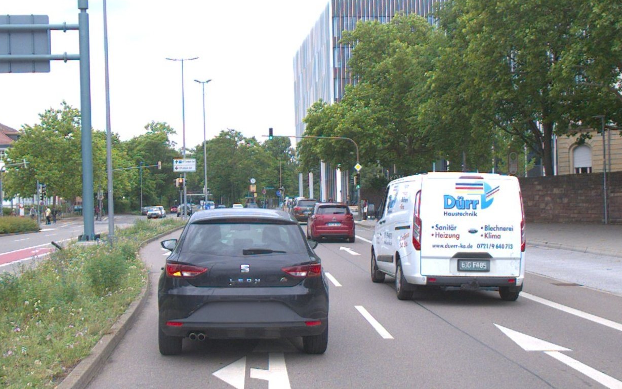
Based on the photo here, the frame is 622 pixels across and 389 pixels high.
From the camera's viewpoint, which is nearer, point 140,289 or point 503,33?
point 140,289

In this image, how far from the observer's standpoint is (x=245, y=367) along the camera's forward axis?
7694 mm

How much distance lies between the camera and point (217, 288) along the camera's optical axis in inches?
286

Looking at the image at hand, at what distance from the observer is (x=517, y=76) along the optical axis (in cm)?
3917

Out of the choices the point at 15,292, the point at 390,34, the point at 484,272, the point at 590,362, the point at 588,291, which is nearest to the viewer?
the point at 590,362

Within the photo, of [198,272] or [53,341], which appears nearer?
[198,272]

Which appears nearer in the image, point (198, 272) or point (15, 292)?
point (198, 272)

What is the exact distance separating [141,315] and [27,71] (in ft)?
56.1

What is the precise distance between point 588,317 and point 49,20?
2030cm

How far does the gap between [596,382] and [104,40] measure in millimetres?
27121

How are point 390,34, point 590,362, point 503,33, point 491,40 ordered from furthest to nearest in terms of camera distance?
1. point 390,34
2. point 503,33
3. point 491,40
4. point 590,362

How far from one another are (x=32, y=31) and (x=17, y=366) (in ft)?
68.2

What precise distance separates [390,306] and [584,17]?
18508 millimetres

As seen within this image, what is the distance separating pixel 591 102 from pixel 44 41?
81.2 feet

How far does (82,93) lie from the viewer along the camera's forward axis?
84.9 feet

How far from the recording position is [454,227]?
12129 mm

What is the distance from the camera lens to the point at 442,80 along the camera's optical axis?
36.6 m

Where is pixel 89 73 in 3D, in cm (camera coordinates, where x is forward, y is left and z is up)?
(2595, 709, 368)

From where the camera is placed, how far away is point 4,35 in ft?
84.8

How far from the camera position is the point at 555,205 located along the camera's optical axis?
1602 inches

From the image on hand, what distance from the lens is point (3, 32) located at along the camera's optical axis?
25.6 m

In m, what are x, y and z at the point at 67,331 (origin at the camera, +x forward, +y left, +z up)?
(8.58, 2.59, -1.39)

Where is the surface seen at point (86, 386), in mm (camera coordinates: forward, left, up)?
(6722, 1871, -1523)
